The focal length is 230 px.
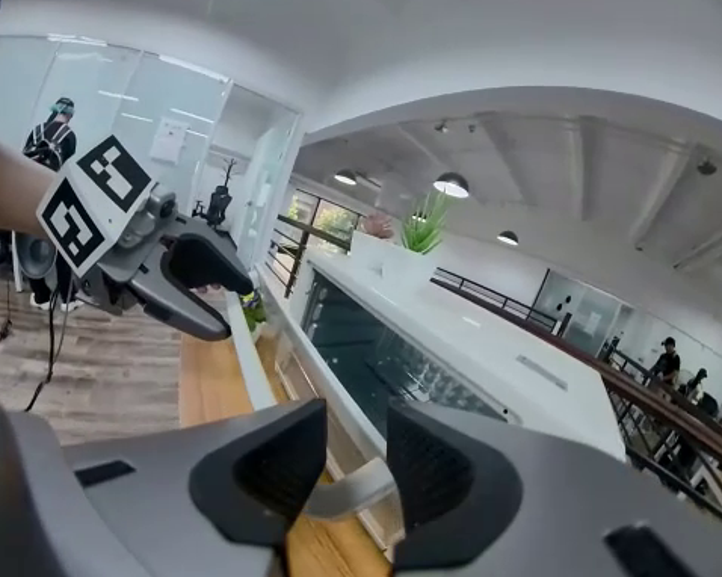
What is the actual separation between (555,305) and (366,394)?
6.341m

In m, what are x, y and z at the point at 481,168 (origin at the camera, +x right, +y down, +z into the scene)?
(2.321, -2.320, 3.825)

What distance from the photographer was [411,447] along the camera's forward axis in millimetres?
82

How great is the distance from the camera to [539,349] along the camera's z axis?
0.750ft

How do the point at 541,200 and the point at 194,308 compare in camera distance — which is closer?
the point at 194,308

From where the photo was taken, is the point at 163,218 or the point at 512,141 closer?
the point at 163,218

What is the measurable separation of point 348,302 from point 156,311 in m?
0.309

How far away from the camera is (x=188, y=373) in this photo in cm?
33.9

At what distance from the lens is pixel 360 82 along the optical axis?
1.928m

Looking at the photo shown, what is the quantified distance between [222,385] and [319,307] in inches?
8.98

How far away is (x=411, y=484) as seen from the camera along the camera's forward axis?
0.079 meters

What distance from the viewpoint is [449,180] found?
2766 mm

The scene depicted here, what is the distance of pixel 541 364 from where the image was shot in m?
0.176

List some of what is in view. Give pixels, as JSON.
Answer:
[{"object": "handle", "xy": [355, 490]}]

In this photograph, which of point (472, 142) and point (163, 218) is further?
point (472, 142)

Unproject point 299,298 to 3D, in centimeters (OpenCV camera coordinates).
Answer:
(-10.2, 1.6, 37.3)

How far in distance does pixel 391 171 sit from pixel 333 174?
4.682 feet

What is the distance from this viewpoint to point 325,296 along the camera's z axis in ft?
1.278
